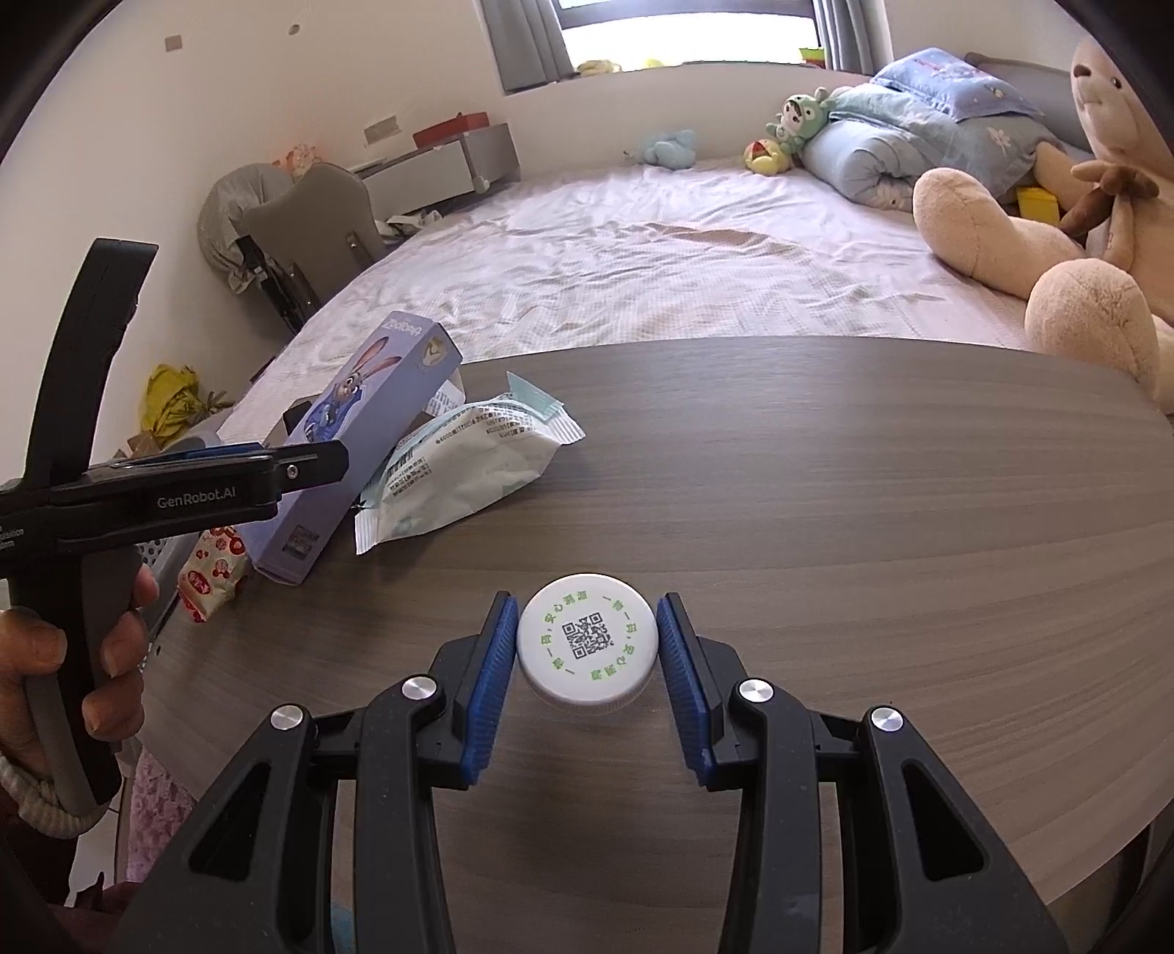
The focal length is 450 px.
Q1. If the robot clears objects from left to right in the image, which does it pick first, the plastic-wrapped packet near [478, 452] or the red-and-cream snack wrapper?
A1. The red-and-cream snack wrapper

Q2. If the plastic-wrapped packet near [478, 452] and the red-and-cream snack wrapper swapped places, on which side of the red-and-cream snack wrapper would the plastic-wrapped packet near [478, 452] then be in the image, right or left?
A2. Left

